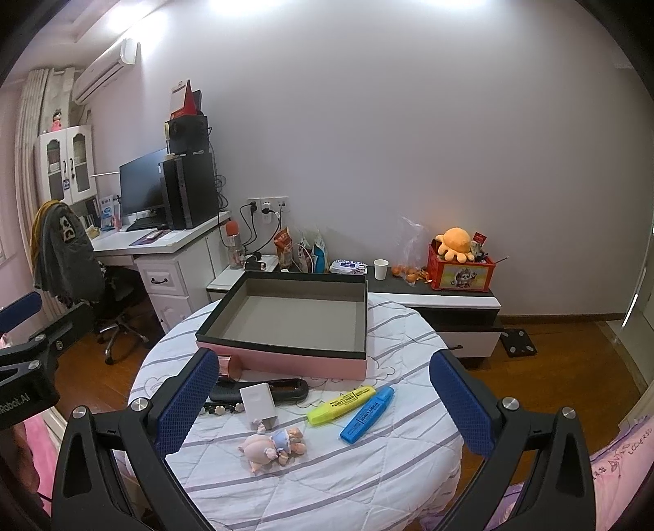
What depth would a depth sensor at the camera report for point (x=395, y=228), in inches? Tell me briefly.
Looking through the camera, point (x=395, y=228) is about 50.1 inches away.
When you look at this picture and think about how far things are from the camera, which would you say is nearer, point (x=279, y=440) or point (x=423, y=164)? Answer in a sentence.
In the depth comparison of point (x=279, y=440) and point (x=423, y=164), the closer one is point (x=279, y=440).
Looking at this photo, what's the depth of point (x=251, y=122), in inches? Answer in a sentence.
From the look of it, point (x=251, y=122) is 44.6 inches from the camera.
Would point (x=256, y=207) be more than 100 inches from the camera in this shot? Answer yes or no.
no
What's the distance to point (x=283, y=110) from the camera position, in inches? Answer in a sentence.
In this image, the depth of point (x=283, y=110) is roughly 42.6 inches.
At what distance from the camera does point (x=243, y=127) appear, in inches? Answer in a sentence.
In this image, the depth of point (x=243, y=127) is roughly 45.4 inches.
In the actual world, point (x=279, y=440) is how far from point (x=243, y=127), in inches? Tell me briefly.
Straight-line distance, point (x=279, y=440) to point (x=243, y=127): 55.8 inches.
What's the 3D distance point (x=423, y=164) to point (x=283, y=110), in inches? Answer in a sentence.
A string stretched from point (x=423, y=164) to point (x=283, y=110) would measure 30.4 inches.
